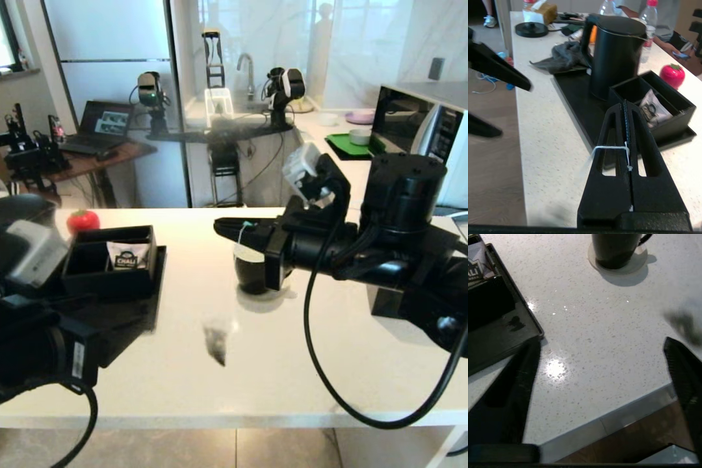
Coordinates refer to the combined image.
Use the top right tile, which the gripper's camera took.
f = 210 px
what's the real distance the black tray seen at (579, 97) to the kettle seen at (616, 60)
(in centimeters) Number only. 14.3
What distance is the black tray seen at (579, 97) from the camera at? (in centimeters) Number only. 57.0
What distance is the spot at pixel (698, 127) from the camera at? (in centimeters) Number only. 50.1
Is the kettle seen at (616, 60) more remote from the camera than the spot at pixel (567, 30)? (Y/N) N
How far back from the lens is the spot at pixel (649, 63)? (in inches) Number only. 30.2
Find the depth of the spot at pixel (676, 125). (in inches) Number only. 16.6
